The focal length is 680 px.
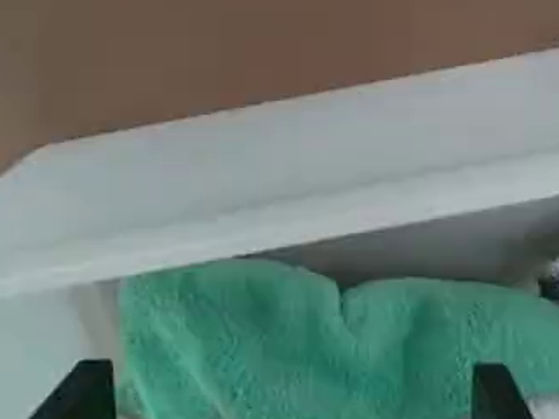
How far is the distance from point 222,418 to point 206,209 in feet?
0.28

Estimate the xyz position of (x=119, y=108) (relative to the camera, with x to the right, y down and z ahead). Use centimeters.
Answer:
(-4.9, -3.1, 21.1)

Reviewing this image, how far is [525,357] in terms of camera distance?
0.20 meters

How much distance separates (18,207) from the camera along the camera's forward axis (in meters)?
0.17

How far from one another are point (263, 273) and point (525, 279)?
0.322ft

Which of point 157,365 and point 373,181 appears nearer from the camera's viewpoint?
point 373,181

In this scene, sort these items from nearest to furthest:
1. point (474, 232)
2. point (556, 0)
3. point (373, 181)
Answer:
point (373, 181) → point (556, 0) → point (474, 232)

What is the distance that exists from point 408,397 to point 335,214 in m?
0.10

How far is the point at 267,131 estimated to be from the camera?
183 millimetres

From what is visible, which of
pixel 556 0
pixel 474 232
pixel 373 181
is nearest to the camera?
pixel 373 181

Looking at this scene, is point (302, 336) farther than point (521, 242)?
No

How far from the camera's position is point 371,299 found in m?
0.21

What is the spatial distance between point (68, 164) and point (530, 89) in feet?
0.42

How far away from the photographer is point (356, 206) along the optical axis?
0.12 meters

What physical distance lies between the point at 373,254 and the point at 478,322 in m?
0.04

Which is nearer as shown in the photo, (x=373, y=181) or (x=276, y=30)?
(x=373, y=181)

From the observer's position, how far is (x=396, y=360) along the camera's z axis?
0.20 m

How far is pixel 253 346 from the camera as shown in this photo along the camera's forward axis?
19.6 centimetres

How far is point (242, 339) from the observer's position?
19.7 cm

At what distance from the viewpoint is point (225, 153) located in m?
0.17

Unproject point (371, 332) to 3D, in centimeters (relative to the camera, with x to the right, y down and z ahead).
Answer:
(2.7, 3.6, 20.1)

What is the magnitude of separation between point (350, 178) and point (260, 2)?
8.2 centimetres

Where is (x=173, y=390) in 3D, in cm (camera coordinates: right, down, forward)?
(-3.1, 5.3, 20.7)
